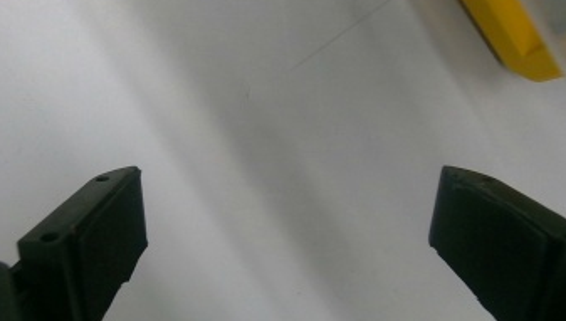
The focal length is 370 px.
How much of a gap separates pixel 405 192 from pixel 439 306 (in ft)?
0.24

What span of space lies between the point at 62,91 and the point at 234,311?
0.514ft

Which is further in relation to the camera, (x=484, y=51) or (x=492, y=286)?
(x=484, y=51)

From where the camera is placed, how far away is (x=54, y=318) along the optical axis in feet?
0.20

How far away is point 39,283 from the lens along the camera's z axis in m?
0.06

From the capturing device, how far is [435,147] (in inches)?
8.43

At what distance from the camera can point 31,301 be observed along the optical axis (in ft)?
0.19

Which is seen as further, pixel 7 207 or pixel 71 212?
pixel 7 207

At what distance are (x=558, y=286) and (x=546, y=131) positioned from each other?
187 millimetres

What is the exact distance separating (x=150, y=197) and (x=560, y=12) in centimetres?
21.8

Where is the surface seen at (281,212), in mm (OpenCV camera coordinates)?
(-1, 30, 208)

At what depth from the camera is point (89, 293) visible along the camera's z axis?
6.7 cm

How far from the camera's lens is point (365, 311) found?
0.709 ft

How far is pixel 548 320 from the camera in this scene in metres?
0.07

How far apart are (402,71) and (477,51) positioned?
0.04 m

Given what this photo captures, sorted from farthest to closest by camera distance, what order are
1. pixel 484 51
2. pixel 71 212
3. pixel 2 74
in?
1. pixel 484 51
2. pixel 2 74
3. pixel 71 212

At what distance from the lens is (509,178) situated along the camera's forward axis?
21.8 cm

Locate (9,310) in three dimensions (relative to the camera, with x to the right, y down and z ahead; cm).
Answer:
(-4.1, 2.2, 5.0)

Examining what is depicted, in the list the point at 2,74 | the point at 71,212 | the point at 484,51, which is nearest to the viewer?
the point at 71,212

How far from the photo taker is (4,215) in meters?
0.19

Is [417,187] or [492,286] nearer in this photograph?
[492,286]

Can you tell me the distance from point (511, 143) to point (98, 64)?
0.24 m

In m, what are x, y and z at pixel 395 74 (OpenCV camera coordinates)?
(0.062, -0.047, 0.210)
